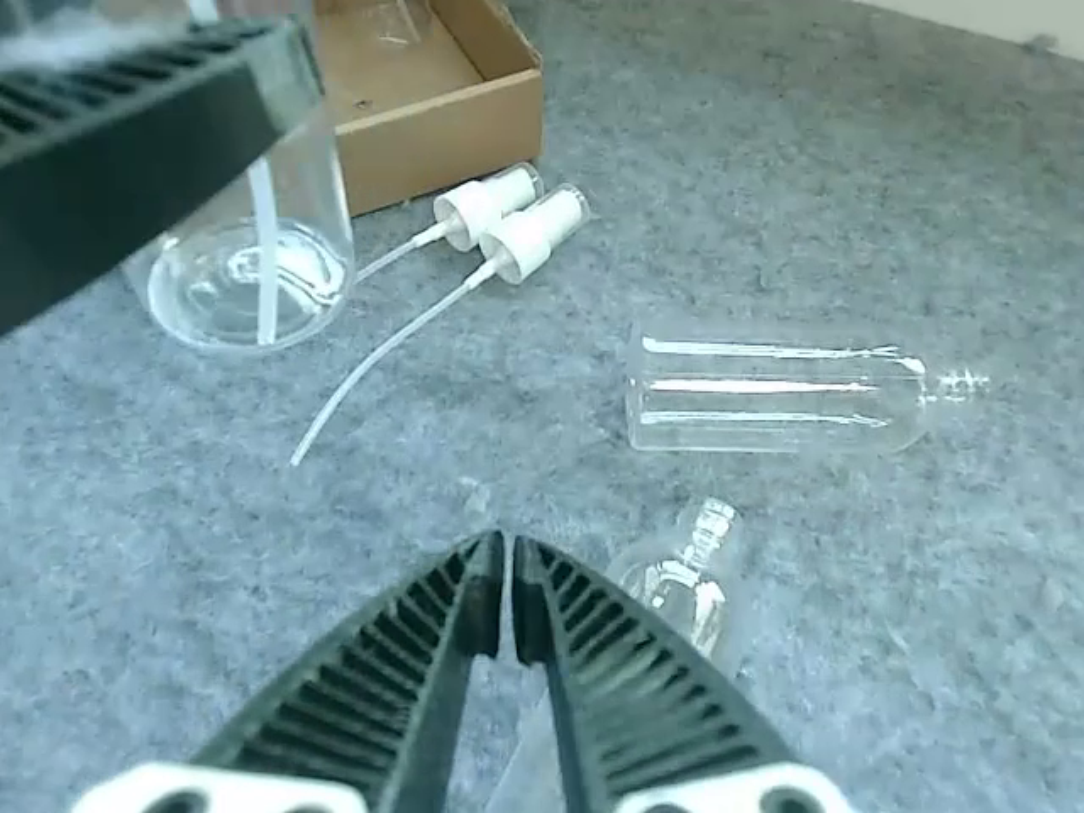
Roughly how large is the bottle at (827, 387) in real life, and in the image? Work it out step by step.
True size ≈ 12.3 cm
Edges: (627, 384), (982, 391)
Size in pixels = √((982 − 627)² + (391 − 384)²) = 355 px
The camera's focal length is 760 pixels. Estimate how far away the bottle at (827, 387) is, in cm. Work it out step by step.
Distance = focal length × true size / size in pixels = 760 × 12.3 / 355 = 26.3 cm
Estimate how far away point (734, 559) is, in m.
0.232
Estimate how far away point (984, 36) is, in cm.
37.8
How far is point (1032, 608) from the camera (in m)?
0.225
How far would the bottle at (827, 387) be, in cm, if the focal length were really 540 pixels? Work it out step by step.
Distance = focal length × true size / size in pixels = 540 × 12.3 / 355 = 18.7 cm
